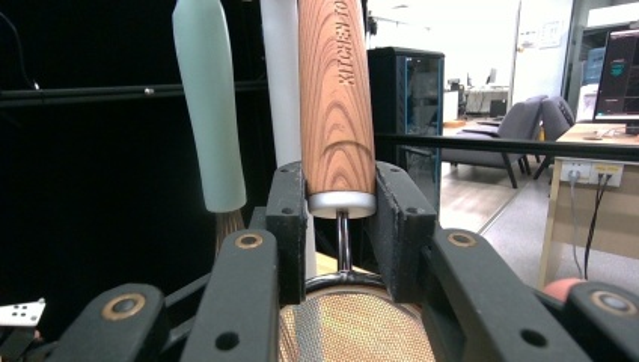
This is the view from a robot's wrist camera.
[request] Given 200 centimetres, is pixel x=452, y=73 nearer the camera than that? Answer yes or no.
[reply] no
[request] For the log: distance between the wooden-handled strainer seen at x=336, y=106 and pixel x=531, y=23?
[reply] approx. 467 centimetres
[request] Give the depth of the wooden-handled strainer seen at x=336, y=106 relative to the camera.
[reply] approx. 10 centimetres
[request] what is distance of pixel x=255, y=95 to the camera
[reply] approx. 133 centimetres
[request] Pixel x=255, y=95 is how far from pixel x=611, y=36?
[reply] approx. 140 centimetres
[request] Which is farther from the spot the photo was taken from, pixel x=611, y=36 or pixel x=517, y=258?
[reply] pixel x=517, y=258
[request] Judging by depth only, is pixel x=101, y=285 nearer to the viewer than pixel x=531, y=23? Answer yes or no.
[reply] yes
